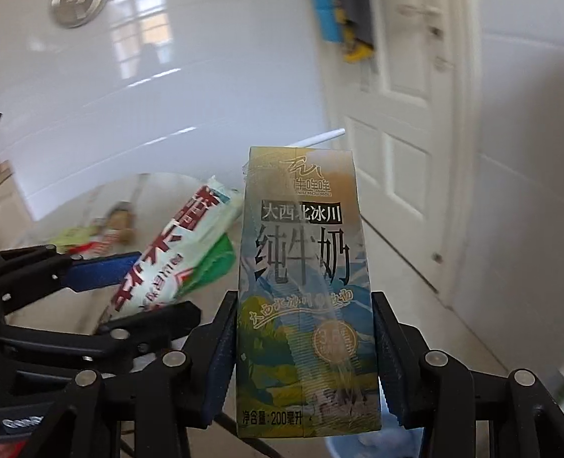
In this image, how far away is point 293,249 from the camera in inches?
4.62

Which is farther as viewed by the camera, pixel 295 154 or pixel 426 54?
pixel 426 54

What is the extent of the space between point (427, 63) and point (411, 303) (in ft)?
2.65

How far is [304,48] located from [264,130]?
45.5cm

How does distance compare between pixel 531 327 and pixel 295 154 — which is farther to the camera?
pixel 531 327

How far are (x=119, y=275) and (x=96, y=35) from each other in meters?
1.40

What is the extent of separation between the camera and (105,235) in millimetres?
400

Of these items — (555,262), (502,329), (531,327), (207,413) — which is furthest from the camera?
(502,329)

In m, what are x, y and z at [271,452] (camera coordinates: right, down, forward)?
(-0.036, 0.568, 0.637)

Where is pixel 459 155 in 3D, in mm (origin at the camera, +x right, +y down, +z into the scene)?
(466, -194, 704)

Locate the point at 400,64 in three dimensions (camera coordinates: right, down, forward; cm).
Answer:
(35.5, -50.2, 79.6)

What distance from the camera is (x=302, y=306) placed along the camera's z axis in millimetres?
107

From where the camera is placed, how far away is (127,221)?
431 millimetres

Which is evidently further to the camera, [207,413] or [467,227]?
[467,227]

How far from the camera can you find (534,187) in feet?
1.61

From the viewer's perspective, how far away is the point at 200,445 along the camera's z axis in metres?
0.73

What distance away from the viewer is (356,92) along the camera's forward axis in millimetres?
1132

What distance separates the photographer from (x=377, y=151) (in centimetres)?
115.7

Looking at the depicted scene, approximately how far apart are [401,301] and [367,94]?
0.79 meters

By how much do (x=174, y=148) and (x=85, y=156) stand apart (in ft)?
1.49

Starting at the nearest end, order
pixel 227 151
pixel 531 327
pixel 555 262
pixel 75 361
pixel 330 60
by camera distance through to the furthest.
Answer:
pixel 75 361 < pixel 555 262 < pixel 531 327 < pixel 330 60 < pixel 227 151

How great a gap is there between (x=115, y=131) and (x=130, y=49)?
386 mm

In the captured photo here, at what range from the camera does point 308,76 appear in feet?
4.55
